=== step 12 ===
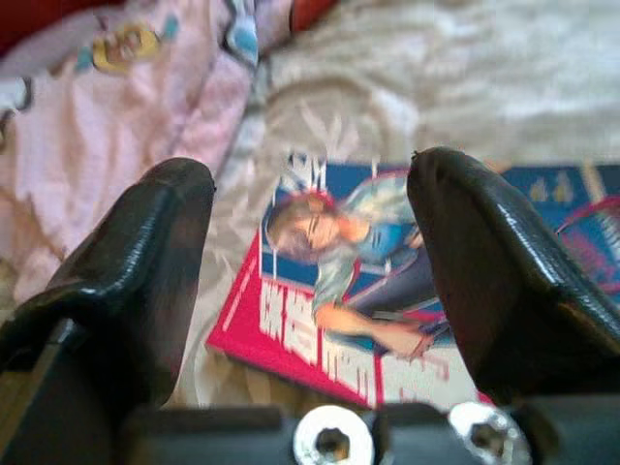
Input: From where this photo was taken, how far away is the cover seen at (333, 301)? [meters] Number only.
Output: 0.223
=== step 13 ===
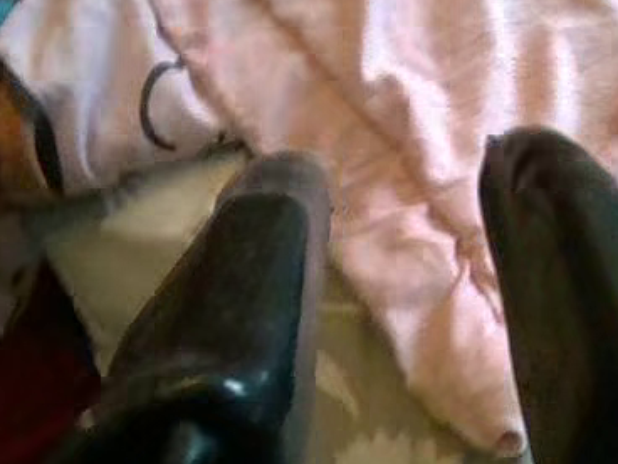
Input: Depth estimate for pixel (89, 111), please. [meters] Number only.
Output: 0.326
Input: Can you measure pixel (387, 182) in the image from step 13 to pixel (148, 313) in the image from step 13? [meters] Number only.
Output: 0.234
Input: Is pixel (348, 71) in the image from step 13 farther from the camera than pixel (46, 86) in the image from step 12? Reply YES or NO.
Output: NO.
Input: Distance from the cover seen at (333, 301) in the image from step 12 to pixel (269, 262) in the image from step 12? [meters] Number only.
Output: 0.054
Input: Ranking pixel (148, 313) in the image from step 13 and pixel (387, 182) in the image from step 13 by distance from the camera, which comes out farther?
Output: pixel (387, 182) in the image from step 13
